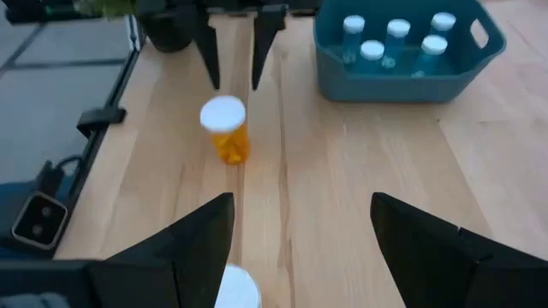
Operator: Reading the photo row by row from the bottom, which of the white cap seen at column 223, row 110 or the white-capped bottle seen at column 354, row 21 would you reach first?
Robot: The white cap.
Operator: Rotate this picture by 180°. Which side is the white cap seen at column 223, row 110 on relative to the white-capped bottle seen at column 354, row 21, left or right?
Robot: Right.
Operator: After mirroring the image left-to-right, would the white-capped bottle seen at column 354, row 21 sit to the right or left of the white cap seen at column 223, row 110?
Robot: Left.
